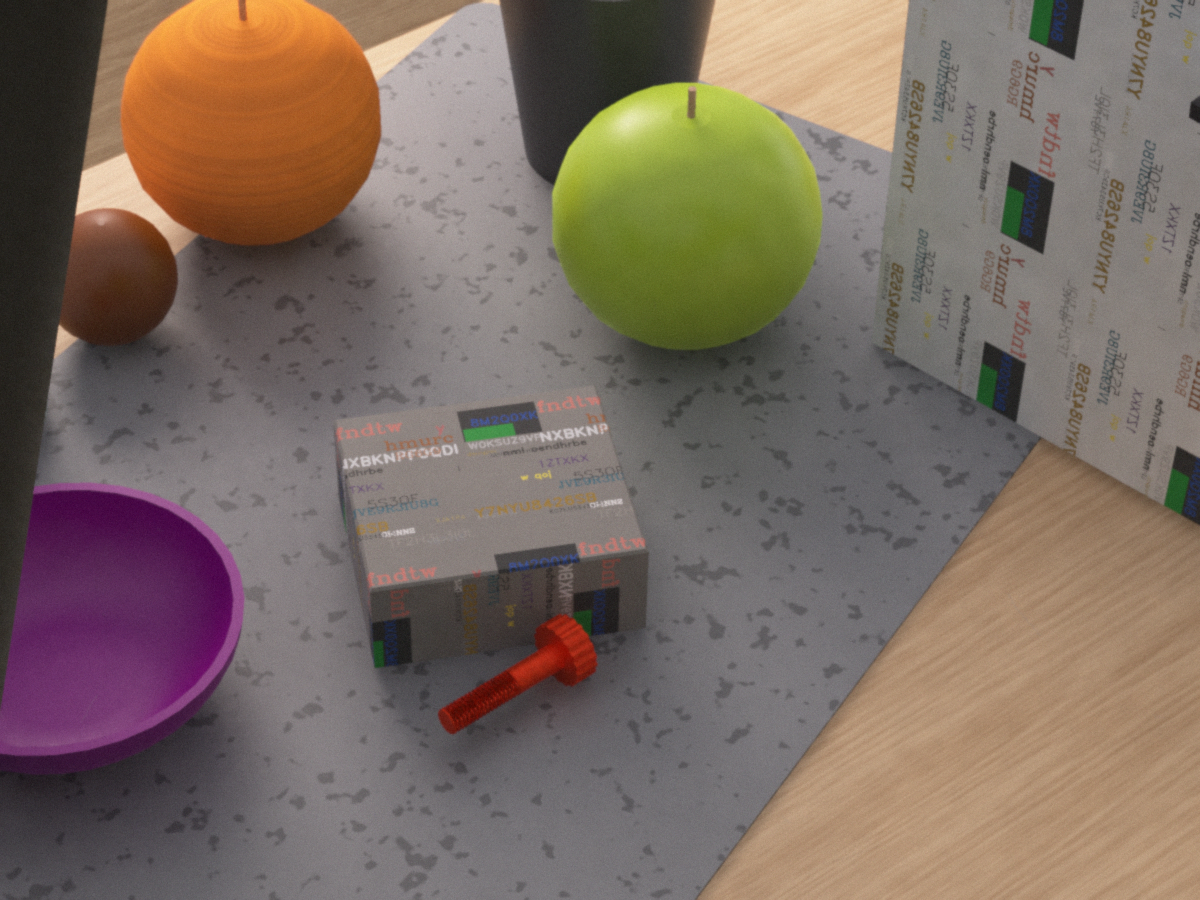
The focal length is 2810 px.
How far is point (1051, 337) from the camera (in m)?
0.83
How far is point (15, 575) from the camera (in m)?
0.44
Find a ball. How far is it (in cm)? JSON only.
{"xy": [117, 278], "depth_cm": 85.3}
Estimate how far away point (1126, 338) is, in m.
0.81
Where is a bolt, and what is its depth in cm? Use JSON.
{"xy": [552, 658], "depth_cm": 77.2}
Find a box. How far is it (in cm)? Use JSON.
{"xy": [488, 524], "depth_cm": 78.2}
